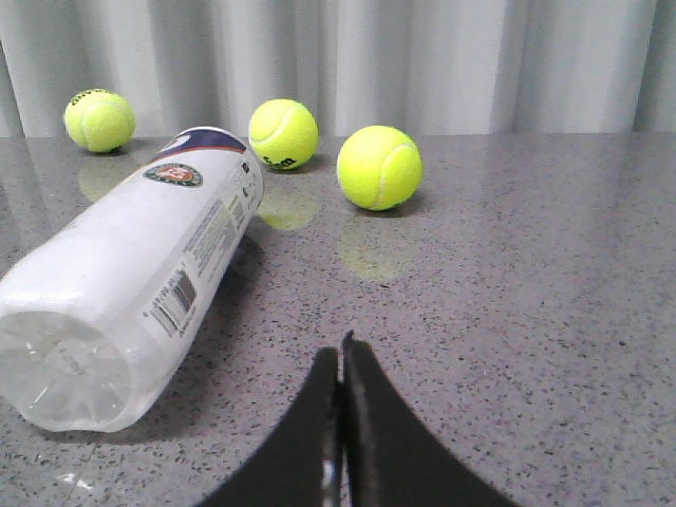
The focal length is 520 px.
[request] teleop check: sideways distance from claw to the tennis can?
[reply] 7.9 centimetres left
[request] Is the gripper going to be short of the tennis can even after moving 10 centimetres in the direction it points?
[reply] no
